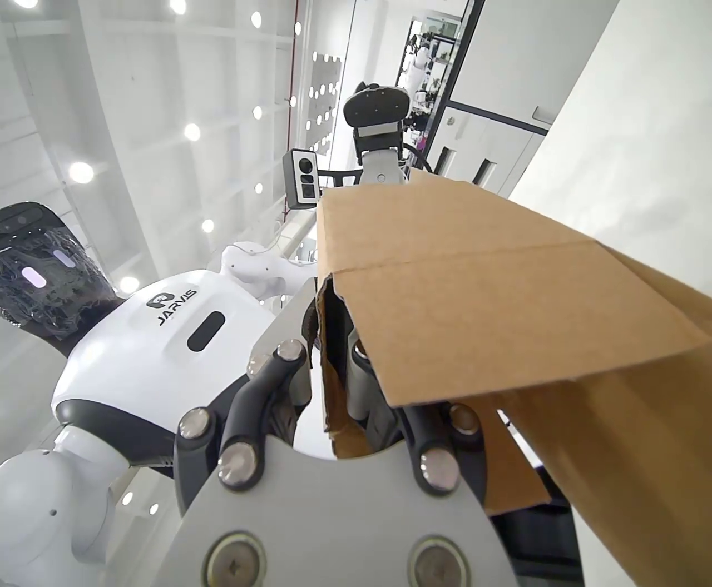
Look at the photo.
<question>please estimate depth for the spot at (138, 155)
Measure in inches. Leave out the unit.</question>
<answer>115.3</answer>
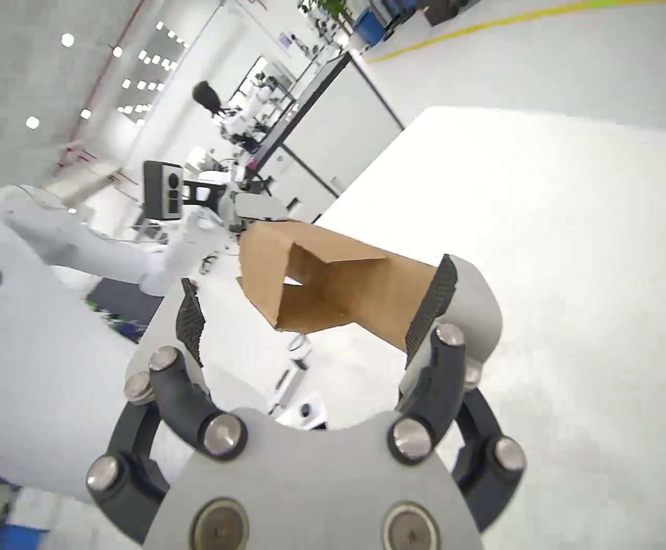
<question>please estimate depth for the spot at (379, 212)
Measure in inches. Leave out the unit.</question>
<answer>23.6</answer>
